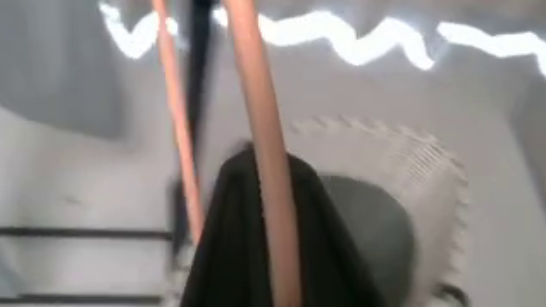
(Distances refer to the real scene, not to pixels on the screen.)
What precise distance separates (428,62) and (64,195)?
1.005 metres

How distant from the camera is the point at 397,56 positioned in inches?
61.26

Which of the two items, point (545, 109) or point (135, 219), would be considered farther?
point (545, 109)

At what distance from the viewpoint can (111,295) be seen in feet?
3.504

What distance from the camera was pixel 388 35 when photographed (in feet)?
5.068

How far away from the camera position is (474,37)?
1.573 meters

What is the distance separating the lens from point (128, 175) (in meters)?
1.207

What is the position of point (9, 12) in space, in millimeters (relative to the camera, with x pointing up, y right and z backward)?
(149, -280, -570)

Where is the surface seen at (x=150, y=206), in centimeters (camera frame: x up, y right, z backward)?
(-11.3, -26.7, -117.9)

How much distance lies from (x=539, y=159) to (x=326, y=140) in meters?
0.816

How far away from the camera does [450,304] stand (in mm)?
713

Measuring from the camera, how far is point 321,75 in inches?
57.98

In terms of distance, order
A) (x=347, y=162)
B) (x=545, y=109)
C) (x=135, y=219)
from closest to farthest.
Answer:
(x=347, y=162)
(x=135, y=219)
(x=545, y=109)

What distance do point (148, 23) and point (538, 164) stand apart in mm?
1021

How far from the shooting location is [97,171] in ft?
3.926

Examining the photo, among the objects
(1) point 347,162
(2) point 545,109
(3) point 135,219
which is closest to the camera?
(1) point 347,162

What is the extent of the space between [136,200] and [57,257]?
204 mm

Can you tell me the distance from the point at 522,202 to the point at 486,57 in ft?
1.453

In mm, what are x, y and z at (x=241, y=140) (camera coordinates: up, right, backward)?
(30, -78, -1311)

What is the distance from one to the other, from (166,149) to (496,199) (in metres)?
0.788

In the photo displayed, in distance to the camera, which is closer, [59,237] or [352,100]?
[59,237]

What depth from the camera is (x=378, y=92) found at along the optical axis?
148.0cm
